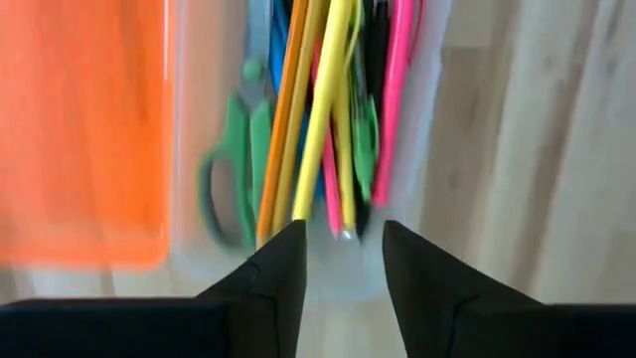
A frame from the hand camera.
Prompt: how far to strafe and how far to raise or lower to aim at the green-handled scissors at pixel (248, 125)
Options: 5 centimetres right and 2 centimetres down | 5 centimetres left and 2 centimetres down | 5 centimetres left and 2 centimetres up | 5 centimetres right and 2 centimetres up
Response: 5 centimetres left and 2 centimetres up

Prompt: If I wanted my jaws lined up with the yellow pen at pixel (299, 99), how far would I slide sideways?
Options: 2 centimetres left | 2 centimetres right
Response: 2 centimetres left

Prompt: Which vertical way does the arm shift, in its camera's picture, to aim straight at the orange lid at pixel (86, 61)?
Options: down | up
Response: up

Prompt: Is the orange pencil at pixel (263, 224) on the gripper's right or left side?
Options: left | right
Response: left

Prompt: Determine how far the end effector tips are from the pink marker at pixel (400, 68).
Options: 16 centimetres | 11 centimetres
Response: 11 centimetres

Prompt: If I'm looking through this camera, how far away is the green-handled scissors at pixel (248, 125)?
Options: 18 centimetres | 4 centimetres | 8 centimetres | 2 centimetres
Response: 18 centimetres

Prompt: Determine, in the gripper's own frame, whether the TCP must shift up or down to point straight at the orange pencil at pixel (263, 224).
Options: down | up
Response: down

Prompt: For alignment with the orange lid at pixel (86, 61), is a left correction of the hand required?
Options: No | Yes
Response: Yes

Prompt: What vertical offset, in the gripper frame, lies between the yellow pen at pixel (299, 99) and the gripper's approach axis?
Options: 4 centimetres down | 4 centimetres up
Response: 4 centimetres up

